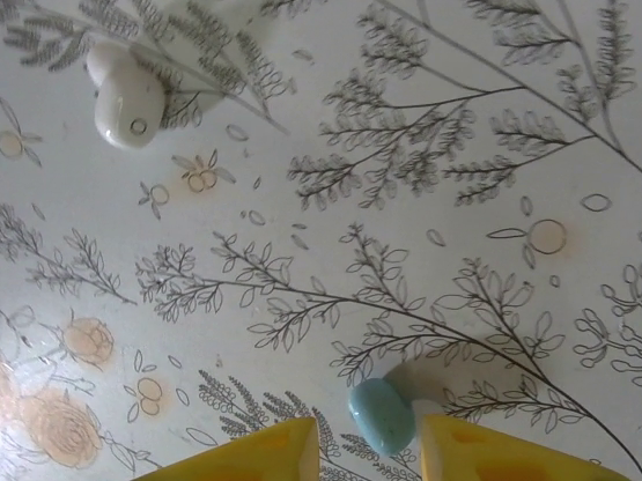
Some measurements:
**Which way, right or left, would the white earbud at pixel (127,98) travel in the picture if someone kicked it straight at the light blue earbud at pixel (381,415)?**
right

**If y grows downward from the top of the photo, does the light blue earbud at pixel (381,415) have a smaller y than the white earbud at pixel (127,98)?**
no

**With y measured downward from the top of the image, whose center has the lower y number, the light blue earbud at pixel (381,415) or the white earbud at pixel (127,98)?**
the white earbud

**When pixel columns are numbered from the left, which object has the smaller column index, the light blue earbud at pixel (381,415) or the white earbud at pixel (127,98)?**
the white earbud

